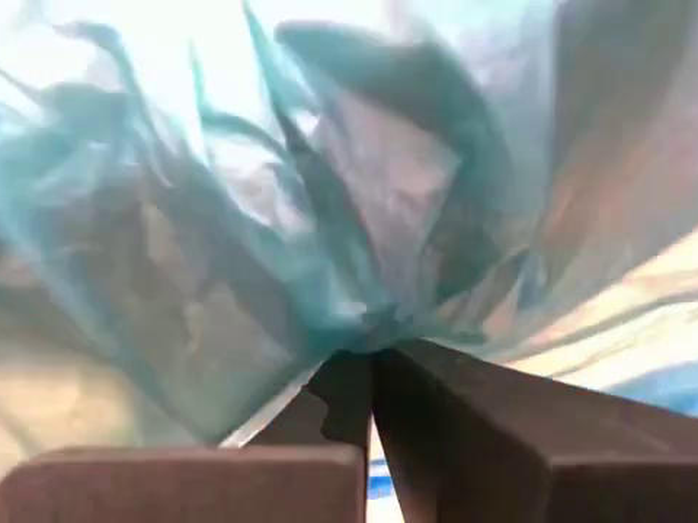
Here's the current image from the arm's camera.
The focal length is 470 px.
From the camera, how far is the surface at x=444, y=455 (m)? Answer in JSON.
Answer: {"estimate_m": 0.064}
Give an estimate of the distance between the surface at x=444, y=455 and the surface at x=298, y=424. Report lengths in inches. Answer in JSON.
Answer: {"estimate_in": 0.8}
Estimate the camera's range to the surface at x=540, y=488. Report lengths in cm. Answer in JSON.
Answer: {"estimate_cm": 4.3}
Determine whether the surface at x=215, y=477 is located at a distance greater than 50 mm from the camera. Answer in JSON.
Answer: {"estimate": false}
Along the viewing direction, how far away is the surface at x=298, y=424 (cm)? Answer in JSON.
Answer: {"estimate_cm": 5.6}
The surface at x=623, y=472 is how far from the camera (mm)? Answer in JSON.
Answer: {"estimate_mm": 40}
